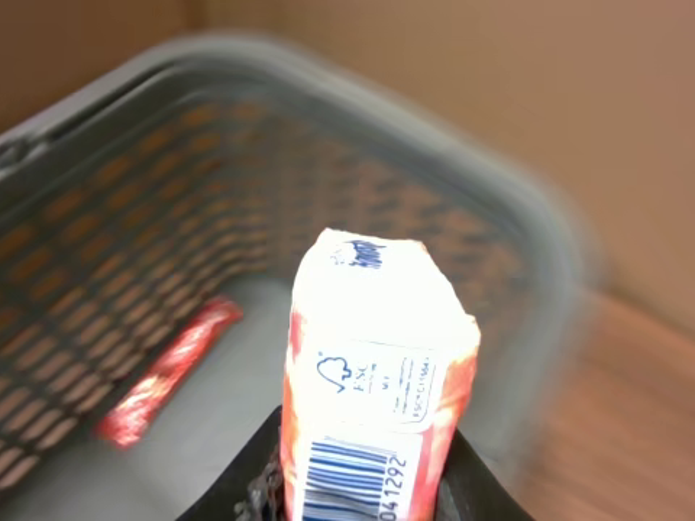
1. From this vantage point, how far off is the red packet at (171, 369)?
434 millimetres.
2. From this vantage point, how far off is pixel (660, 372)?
517 millimetres.
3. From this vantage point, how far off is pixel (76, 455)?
399 millimetres.
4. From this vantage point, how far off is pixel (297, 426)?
66 millimetres.
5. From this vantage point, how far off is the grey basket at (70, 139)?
266 millimetres.
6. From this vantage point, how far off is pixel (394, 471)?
65 millimetres.
